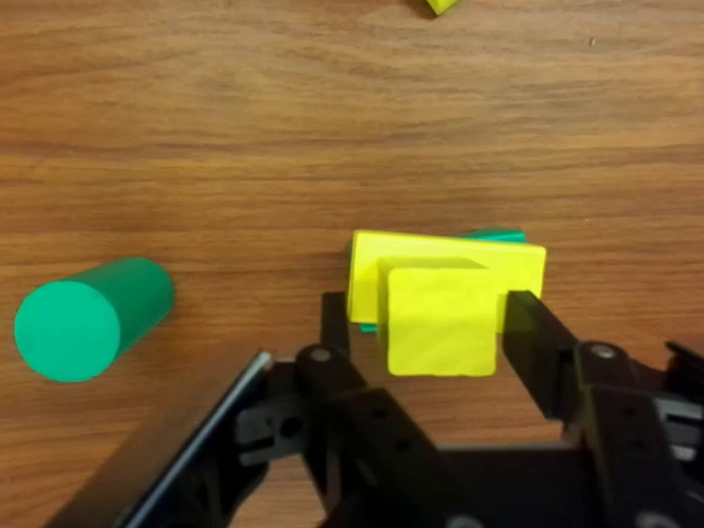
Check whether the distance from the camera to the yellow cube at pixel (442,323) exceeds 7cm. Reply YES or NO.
YES.
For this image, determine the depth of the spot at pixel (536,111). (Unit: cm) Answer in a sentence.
The camera sees the spot at pixel (536,111) at a depth of 21.4cm.
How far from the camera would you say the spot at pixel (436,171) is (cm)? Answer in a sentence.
From the viewpoint of this photo, the spot at pixel (436,171) is 21.6cm away.
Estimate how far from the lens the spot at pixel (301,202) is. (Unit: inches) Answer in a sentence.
Along the camera's viewing axis, the spot at pixel (301,202) is 8.5in out.
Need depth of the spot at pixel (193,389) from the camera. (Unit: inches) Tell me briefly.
The spot at pixel (193,389) sits 4.4in from the camera.
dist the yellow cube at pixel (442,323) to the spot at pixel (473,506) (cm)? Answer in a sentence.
The vector from the yellow cube at pixel (442,323) to the spot at pixel (473,506) has a length of 8.1cm.
